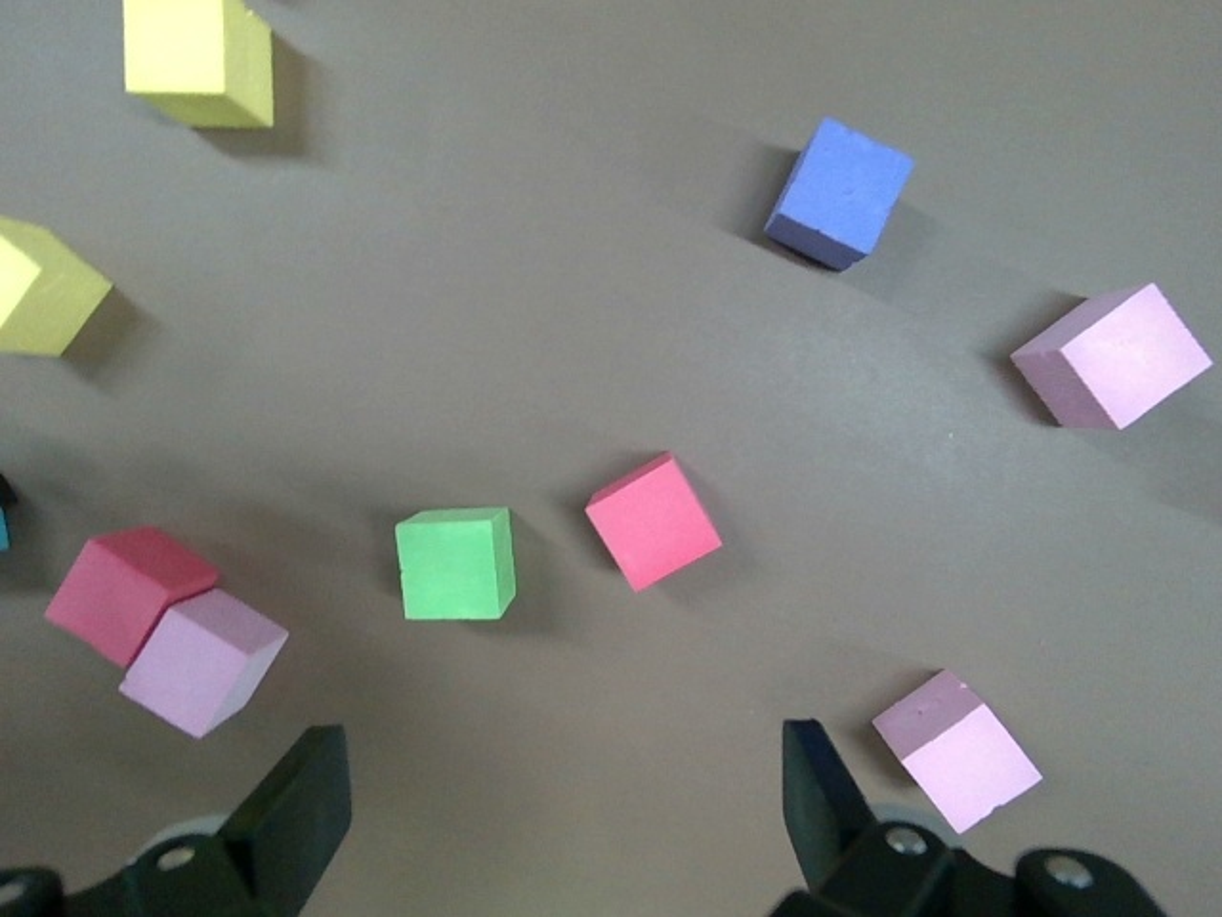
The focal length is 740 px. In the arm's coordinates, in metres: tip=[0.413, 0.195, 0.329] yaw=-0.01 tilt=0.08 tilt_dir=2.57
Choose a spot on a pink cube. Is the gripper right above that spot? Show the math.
Pink cube: pixel (1121, 352)
Spot straight below the gripper: (624, 528)
Gap right in the image: about 0.284 m
Gap up in the image: about 0.100 m
Image right, in the arm's axes = (cos(yaw), sin(yaw)) = (cos(-0.01), sin(-0.01)) = (1.000, -0.010)
Image up, in the arm's axes = (-sin(yaw), cos(yaw)) = (0.010, 1.000)
Move = gap right * image right + gap up * image up = 0.284 * (1.000, -0.010) + 0.100 * (0.010, 1.000) = (0.285, 0.097) m
New position = tip + move = (0.413, 0.195) + (0.285, 0.097) = (0.698, 0.292) m
Length of the move = sqrt(0.285^2 + 0.097^2) = 0.301 m
Lined up (within 0.02 m)? 0.301 >= 0.02, so no
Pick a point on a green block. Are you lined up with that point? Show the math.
Green block: pixel (455, 553)
Spot straight below the gripper: (624, 528)
Gap right in the image: about -0.101 m
Gap up in the image: about -0.015 m
Image right, in the arm's axes = (cos(yaw), sin(yaw)) = (cos(-0.01), sin(-0.01)) = (1.000, -0.010)
Image up, in the arm's axes = (-sin(yaw), cos(yaw)) = (0.010, 1.000)
Move = gap right * image right + gap up * image up = -0.101 * (1.000, -0.010) + (-0.015) * (0.010, 1.000) = (-0.101, -0.014) m
New position = tip + move = (0.413, 0.195) + (-0.101, -0.014) = (0.312, 0.181) m
Length of the move = sqrt((-0.101)^2 + (-0.014)^2) = 0.102 m
Lined up (within 0.02 m)? 0.102 >= 0.02, so no
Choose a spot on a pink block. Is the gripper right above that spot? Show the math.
Pink block: pixel (652, 520)
Spot straight below the gripper: (624, 528)
Gap right in the image: about 0.016 m
Gap up in the image: about 0.004 m
Image right, in the arm's axes = (cos(yaw), sin(yaw)) = (cos(-0.01), sin(-0.01)) = (1.000, -0.010)
Image up, in the arm's axes = (-sin(yaw), cos(yaw)) = (0.010, 1.000)
Move = gap right * image right + gap up * image up = 0.016 * (1.000, -0.010) + 0.004 * (0.010, 1.000) = (0.016, 0.004) m
New position = tip + move = (0.413, 0.195) + (0.016, 0.004) = (0.429, 0.199) m
Length of the move = sqrt(0.016^2 + 0.004^2) = 0.016 m
Lined up (within 0.02 m)? 0.016 < 0.02, so yes
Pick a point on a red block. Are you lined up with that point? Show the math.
Red block: pixel (128, 574)
Spot straight below the gripper: (624, 528)
Gap right in the image: about -0.305 m
Gap up in the image: about -0.028 m
Image right, in the arm's axes = (cos(yaw), sin(yaw)) = (cos(-0.01), sin(-0.01)) = (1.000, -0.010)
Image up, in the arm's axes = (-sin(yaw), cos(yaw)) = (0.010, 1.000)
Move = gap right * image right + gap up * image up = -0.305 * (1.000, -0.010) + (-0.028) * (0.010, 1.000) = (-0.305, -0.025) m
New position = tip + move = (0.413, 0.195) + (-0.305, -0.025) = (0.108, 0.170) m
Length of the move = sqrt((-0.305)^2 + (-0.025)^2) = 0.306 m
Lined up (within 0.02 m)? 0.306 >= 0.02, so no
